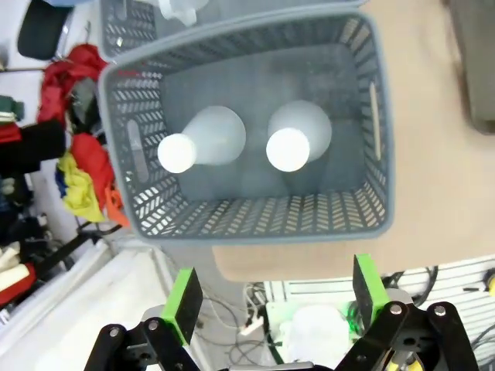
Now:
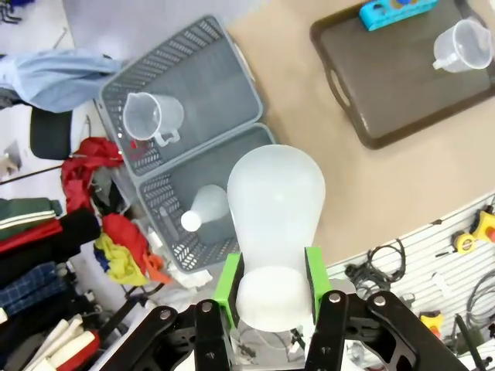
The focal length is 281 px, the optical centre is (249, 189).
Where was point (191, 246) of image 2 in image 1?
[164, 196]
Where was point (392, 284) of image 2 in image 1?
hidden
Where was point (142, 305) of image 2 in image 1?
[94, 243]
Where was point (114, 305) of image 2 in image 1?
[64, 236]
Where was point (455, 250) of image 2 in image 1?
[486, 289]
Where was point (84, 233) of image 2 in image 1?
[45, 149]
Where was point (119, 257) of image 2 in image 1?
[79, 185]
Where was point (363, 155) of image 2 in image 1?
[461, 138]
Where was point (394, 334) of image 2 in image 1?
on the gripper
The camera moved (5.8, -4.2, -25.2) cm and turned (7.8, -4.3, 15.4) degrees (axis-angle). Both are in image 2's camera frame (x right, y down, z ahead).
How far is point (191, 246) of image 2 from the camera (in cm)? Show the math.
Same point in image 1: (164, 196)
Lens distortion: small
Without the rotation = (164, 196) rotated by (-7.8, 4.3, -15.4) degrees = (195, 253)
Parallax in y = 253 - 246 = 7 px, too small to triangulate
Depth: about 65.4 cm
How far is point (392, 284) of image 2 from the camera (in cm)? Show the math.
Same point in image 1: hidden, so can't triangulate
Depth: about 75.7 cm
